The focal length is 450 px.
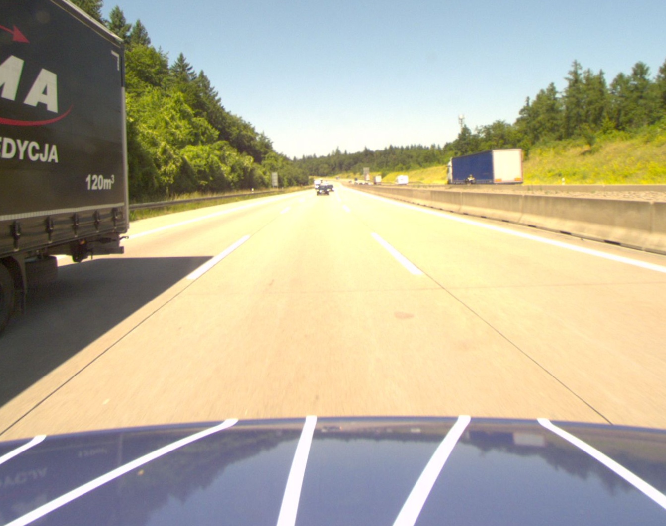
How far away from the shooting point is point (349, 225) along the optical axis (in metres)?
17.6

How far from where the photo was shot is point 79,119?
580cm

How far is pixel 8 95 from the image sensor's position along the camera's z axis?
438cm

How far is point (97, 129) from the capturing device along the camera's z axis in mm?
6266

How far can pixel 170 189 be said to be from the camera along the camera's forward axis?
37456 mm

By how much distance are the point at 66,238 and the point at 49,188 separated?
0.72 meters

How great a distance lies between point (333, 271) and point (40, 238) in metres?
4.96

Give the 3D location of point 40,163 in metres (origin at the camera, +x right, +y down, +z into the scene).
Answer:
(-3.42, -1.14, 4.99)

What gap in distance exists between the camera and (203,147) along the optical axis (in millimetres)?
48541

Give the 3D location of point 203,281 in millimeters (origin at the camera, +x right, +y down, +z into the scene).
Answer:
(-2326, 304, 8054)

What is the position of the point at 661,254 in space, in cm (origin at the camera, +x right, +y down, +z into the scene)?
(629, -22, 912)

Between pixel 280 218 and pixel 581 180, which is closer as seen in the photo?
pixel 280 218

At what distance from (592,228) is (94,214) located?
1106 centimetres

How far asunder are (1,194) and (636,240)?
11.2 m

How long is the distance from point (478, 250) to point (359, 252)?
2.78 m

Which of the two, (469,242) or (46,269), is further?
(469,242)

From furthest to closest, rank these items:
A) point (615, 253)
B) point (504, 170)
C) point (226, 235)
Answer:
1. point (504, 170)
2. point (226, 235)
3. point (615, 253)

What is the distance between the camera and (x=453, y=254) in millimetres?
10425

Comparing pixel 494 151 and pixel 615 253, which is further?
pixel 494 151

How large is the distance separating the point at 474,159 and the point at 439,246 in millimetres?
35957

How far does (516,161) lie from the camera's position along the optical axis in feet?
121

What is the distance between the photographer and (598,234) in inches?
440

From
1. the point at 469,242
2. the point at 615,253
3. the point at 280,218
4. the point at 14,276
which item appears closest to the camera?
the point at 14,276
